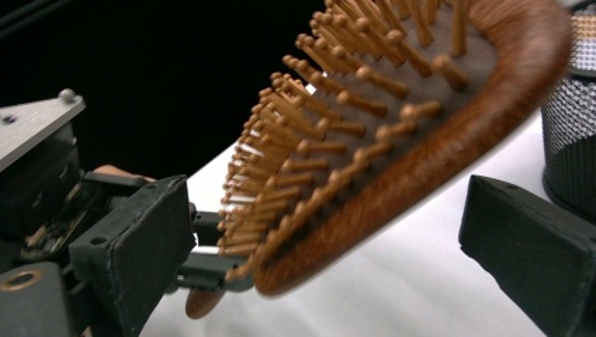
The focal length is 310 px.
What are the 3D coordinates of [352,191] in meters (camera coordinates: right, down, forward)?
(0.015, 0.006, 0.084)

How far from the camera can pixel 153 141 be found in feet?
3.730

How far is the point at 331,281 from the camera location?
220 millimetres

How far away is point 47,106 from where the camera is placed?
0.141m

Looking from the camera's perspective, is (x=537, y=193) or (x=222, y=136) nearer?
(x=537, y=193)

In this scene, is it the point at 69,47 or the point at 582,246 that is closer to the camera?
the point at 582,246

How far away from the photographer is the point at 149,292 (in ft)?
0.238

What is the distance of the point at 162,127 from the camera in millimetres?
1142

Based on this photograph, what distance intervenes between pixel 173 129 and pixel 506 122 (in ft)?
4.038

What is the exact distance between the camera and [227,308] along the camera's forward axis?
0.805ft

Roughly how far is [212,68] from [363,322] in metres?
1.187

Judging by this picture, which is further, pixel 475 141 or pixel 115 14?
pixel 115 14

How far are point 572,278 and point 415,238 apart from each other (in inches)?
6.15

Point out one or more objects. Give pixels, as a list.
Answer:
- hairbrush [423,134]

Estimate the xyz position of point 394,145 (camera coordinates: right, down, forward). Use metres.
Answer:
(0.025, -0.006, 0.078)

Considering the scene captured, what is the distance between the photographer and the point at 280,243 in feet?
0.319

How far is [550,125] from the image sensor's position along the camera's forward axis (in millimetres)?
159

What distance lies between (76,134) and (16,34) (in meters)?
0.305
